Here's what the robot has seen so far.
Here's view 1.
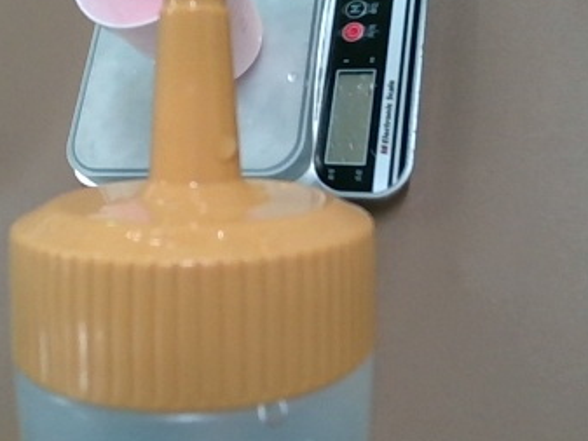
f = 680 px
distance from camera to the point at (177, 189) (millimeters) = 96
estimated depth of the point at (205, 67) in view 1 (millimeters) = 95
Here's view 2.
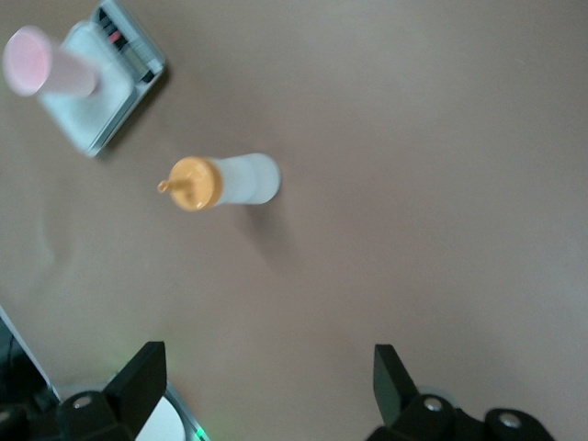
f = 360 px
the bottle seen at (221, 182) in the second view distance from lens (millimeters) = 363
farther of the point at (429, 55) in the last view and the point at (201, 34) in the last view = point at (201, 34) in the last view
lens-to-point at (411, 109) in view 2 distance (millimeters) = 425
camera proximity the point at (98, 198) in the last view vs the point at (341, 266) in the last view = point at (341, 266) in the last view
